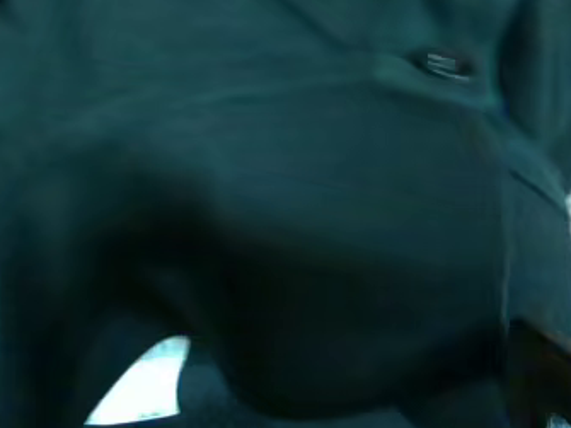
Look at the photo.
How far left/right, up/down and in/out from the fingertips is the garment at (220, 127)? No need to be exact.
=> 2 millimetres left / 29 millimetres up / 27 millimetres forward.
